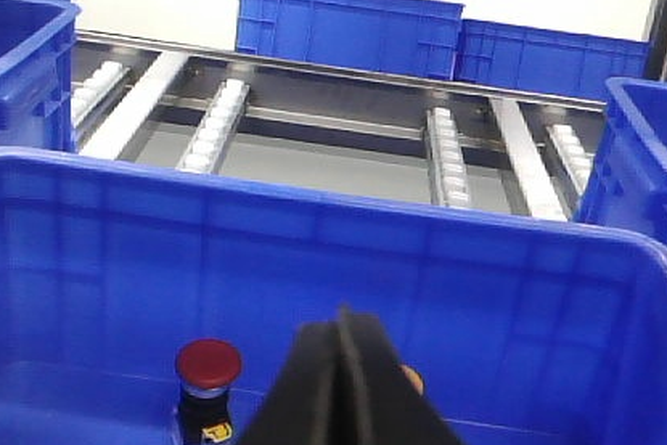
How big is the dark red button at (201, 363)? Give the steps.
Real span ≈ 3.7 cm
Edges: (175, 363), (240, 363)
Span in the image = 240 − 175 = 65 px
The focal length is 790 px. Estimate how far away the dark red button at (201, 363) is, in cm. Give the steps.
Distance = focal length × real span ÷ span in the image = 790 × 3.7 ÷ 65 = 45.0 cm
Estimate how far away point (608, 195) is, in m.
0.75
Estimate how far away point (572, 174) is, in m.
1.02
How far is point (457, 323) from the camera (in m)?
0.51
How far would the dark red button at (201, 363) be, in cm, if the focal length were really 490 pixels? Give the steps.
Distance = focal length × real span ÷ span in the image = 490 × 3.7 ÷ 65 = 27.9 cm
